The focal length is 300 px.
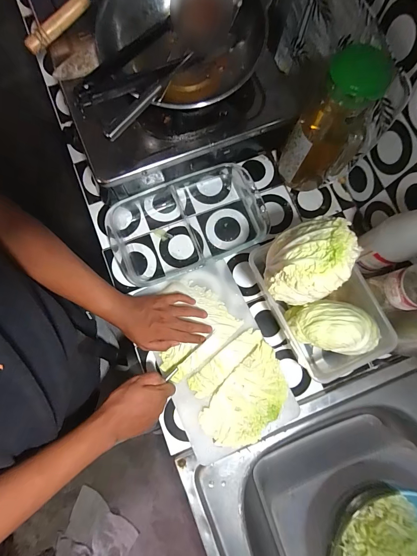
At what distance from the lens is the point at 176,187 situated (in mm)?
582

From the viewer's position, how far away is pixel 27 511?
33.1 centimetres

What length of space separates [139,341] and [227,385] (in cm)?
17.1

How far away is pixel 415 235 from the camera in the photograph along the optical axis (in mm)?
414

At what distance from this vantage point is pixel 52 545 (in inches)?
44.64

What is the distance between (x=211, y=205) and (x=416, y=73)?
360 millimetres

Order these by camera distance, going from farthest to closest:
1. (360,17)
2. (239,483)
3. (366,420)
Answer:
(366,420) → (239,483) → (360,17)

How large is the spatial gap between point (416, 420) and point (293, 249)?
43.6 cm

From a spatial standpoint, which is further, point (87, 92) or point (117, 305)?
point (117, 305)

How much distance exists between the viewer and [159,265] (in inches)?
22.86

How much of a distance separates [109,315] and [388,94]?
0.543 m

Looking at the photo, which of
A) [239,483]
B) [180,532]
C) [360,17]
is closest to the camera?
[360,17]

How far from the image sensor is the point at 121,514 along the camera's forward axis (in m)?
1.176

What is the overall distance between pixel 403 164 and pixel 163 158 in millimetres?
382

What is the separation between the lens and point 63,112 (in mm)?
638

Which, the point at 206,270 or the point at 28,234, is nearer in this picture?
the point at 28,234

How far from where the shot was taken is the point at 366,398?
0.538 meters

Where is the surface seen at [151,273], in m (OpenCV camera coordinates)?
(-0.111, -0.008, 0.579)

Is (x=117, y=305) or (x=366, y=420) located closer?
(x=117, y=305)

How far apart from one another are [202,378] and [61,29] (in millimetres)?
657

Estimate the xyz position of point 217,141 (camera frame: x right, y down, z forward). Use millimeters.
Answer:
(15, -229, 500)

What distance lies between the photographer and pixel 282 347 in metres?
0.558

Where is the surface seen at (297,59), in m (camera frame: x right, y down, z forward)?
(0.178, -0.435, 0.593)
